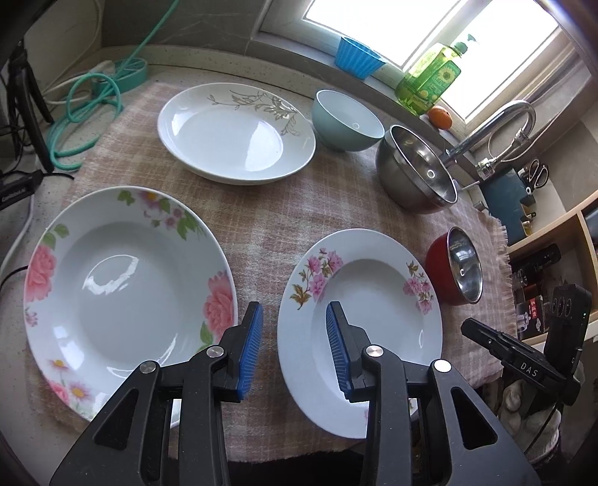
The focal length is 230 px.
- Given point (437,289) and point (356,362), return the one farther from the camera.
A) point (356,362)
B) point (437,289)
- B
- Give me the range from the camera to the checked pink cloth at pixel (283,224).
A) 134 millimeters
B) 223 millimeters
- B
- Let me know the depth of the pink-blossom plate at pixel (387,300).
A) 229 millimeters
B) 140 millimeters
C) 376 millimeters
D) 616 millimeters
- A
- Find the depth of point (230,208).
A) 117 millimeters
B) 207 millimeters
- B
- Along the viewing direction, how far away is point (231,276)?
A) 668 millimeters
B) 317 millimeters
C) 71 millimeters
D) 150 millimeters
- D
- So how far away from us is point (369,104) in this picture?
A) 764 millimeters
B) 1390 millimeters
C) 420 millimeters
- C
